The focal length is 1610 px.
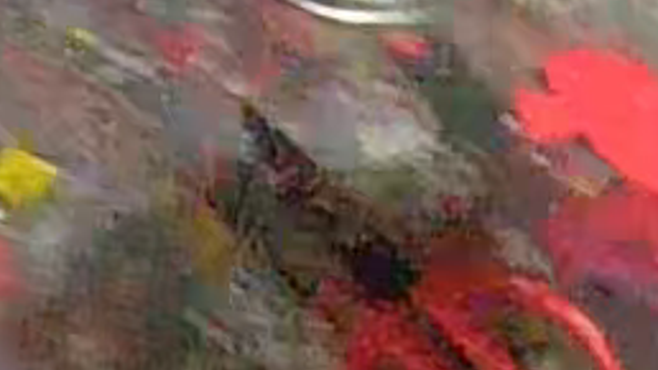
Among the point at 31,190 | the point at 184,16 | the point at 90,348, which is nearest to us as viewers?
the point at 90,348

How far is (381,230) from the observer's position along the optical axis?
0.571 metres

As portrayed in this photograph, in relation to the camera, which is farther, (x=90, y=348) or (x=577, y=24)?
(x=577, y=24)

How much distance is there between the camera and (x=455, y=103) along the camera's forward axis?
0.609 meters

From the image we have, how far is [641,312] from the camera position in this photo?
0.529m

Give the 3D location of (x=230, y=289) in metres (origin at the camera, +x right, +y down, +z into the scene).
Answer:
(-0.033, 0.035, 0.551)

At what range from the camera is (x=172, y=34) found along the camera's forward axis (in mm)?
633

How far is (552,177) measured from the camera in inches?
22.83

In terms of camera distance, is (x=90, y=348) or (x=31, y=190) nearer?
(x=90, y=348)

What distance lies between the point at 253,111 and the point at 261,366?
0.390 feet

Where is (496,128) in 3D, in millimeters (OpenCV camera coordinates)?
(62, -21, 599)

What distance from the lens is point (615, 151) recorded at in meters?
0.580

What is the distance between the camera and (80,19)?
2.095 feet

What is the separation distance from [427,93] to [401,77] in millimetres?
13

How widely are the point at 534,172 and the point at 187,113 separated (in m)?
0.132

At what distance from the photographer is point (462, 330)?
538 millimetres

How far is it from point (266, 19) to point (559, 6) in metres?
0.117

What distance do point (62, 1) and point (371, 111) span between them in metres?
0.136

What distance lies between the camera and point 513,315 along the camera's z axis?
540 mm

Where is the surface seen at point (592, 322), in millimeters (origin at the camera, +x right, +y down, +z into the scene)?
(87, 45, 531)

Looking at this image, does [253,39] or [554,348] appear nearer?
[554,348]

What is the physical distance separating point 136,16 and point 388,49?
0.101 meters

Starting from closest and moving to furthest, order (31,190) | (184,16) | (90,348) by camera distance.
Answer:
1. (90,348)
2. (31,190)
3. (184,16)
